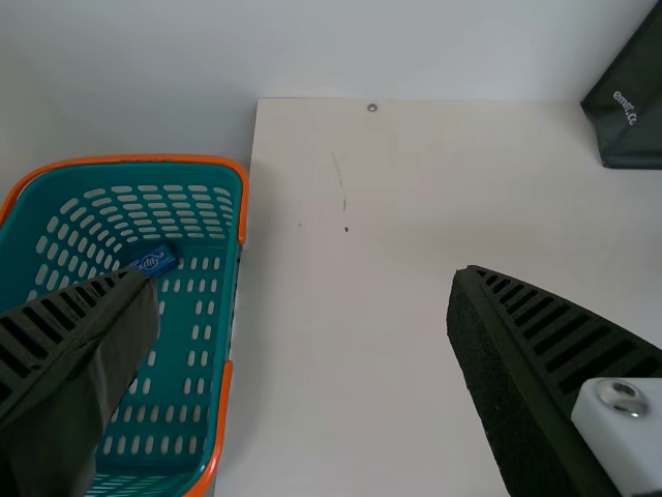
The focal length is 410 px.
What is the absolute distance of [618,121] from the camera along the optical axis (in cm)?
51.7

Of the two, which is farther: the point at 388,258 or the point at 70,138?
the point at 70,138

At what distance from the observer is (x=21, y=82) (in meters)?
0.559

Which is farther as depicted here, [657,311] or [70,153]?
[70,153]

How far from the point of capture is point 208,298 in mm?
613

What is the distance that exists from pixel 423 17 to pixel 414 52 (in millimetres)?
49

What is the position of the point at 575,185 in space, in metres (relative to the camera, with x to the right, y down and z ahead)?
(0.326, -0.075, 0.533)

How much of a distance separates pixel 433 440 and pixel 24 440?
1.317 ft

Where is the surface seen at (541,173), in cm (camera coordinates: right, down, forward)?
(28.5, -9.3, 54.2)

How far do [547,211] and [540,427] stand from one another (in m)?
0.516

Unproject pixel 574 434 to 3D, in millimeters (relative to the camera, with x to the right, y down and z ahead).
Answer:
(39, 31, 63)

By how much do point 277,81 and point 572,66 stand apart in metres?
0.413

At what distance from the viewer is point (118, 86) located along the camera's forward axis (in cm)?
58.3

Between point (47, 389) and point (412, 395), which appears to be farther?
point (412, 395)

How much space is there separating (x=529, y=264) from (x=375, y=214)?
194 mm

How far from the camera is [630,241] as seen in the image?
49.4 cm

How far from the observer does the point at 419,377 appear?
1.391 feet

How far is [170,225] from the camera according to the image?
0.608 metres

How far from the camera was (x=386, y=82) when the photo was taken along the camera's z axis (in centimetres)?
58.0

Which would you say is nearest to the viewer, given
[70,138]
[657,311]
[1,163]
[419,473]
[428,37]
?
[419,473]

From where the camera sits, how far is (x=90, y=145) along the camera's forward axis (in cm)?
68.4

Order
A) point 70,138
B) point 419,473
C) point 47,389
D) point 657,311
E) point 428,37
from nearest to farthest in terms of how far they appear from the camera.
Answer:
point 47,389 → point 419,473 → point 657,311 → point 428,37 → point 70,138

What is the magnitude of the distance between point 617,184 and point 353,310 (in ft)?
1.295
